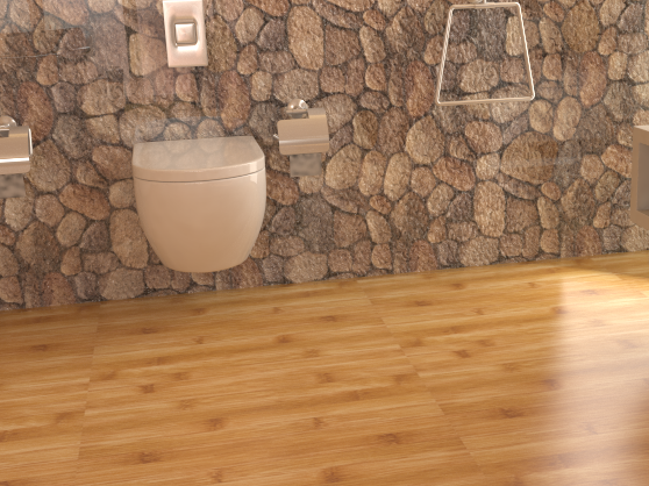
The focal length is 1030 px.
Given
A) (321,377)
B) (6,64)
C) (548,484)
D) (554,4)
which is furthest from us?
(554,4)

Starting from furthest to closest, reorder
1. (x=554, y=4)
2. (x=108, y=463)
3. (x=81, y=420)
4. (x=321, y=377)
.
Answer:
1. (x=554, y=4)
2. (x=321, y=377)
3. (x=81, y=420)
4. (x=108, y=463)

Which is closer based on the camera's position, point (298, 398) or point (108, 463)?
point (108, 463)

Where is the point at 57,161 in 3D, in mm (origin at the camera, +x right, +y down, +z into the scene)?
(-812, -250, 3198)

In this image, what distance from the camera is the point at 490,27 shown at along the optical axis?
10.8ft

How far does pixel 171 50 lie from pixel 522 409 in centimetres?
154

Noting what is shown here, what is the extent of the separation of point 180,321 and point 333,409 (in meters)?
0.83

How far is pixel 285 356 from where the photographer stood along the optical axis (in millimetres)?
2817

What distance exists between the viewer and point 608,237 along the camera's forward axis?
3559mm

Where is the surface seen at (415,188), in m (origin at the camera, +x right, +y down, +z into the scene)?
(0.30, -0.18, 3.40)

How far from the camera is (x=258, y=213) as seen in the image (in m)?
2.93

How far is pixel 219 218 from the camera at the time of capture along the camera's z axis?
284cm

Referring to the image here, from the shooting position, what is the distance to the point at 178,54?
3.16 metres

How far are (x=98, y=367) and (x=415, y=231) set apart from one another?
117 centimetres

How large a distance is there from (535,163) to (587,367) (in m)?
1.01

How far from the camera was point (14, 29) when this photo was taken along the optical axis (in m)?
3.08

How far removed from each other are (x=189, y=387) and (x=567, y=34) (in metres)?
1.70

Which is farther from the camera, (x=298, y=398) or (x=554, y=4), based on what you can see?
(x=554, y=4)

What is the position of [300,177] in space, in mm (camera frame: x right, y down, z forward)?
(-76, -211, 3330)

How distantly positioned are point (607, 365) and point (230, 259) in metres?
1.10

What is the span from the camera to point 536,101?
339 cm

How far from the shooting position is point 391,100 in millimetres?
3314
